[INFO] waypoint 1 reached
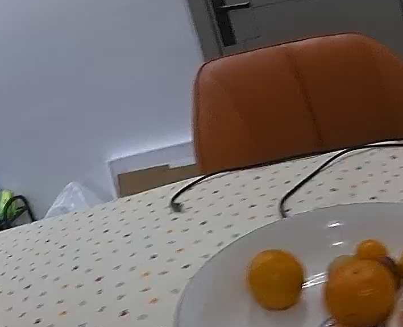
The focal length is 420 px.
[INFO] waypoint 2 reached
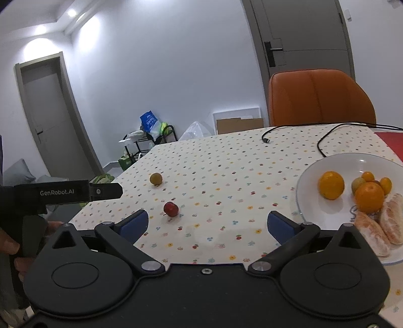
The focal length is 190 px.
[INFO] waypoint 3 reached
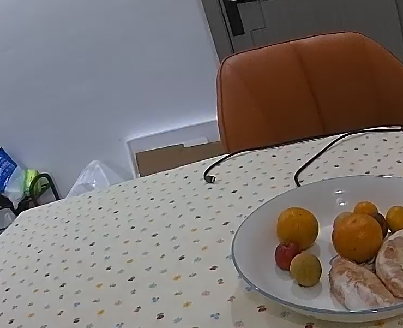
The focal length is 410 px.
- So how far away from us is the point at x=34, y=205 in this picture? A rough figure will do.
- 1.92 metres
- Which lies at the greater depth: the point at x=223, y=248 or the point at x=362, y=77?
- the point at x=362, y=77
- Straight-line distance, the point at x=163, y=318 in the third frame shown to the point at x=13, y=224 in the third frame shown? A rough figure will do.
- 0.47 metres
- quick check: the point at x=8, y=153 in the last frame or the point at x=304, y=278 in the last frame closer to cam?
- the point at x=304, y=278 in the last frame
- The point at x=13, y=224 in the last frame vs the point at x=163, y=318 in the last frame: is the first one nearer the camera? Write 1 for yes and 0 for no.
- 0
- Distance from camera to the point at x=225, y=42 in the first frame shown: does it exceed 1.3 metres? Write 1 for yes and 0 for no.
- 1
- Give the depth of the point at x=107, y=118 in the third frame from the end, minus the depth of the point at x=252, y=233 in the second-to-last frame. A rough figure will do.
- 1.60 metres
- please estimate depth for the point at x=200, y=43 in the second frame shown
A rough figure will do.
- 1.48 metres
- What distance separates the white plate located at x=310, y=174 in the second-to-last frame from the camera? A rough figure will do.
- 0.24 metres
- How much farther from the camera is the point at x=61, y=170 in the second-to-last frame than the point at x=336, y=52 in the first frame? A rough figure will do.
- 1.29 metres
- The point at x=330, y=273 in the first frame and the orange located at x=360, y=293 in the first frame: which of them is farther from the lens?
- the point at x=330, y=273 in the first frame
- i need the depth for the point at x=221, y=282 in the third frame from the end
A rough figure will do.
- 0.27 metres
